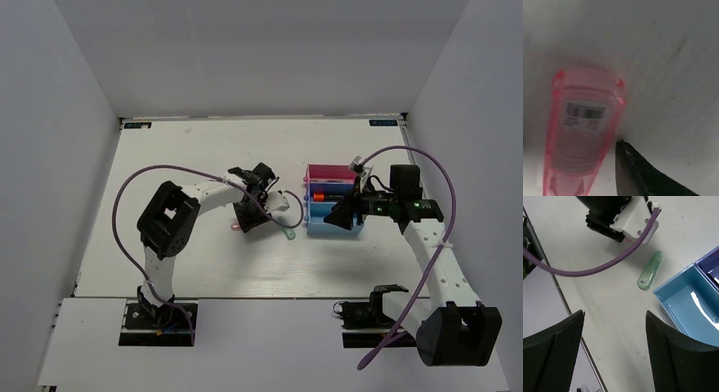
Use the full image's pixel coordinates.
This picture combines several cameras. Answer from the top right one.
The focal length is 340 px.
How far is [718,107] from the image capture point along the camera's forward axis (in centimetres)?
13.4

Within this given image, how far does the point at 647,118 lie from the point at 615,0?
52mm

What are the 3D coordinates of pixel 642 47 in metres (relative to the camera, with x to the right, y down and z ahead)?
(0.007, -0.017, 0.115)

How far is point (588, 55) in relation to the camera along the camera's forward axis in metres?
0.116

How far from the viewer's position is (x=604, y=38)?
0.112 metres

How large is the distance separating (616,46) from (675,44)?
0.019 meters

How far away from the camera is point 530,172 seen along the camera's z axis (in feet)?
0.515

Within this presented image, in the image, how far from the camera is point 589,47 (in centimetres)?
11.4

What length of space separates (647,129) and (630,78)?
0.091 ft

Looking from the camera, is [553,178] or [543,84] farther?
[553,178]

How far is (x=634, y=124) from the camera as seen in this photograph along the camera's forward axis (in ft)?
0.452

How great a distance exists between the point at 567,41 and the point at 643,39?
0.99 inches

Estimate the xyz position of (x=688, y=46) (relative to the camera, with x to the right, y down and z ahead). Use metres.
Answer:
(0.022, -0.017, 0.116)

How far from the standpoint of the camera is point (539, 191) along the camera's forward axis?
0.167 meters

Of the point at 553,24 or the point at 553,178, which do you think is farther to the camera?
the point at 553,178

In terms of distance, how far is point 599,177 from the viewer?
16.0cm
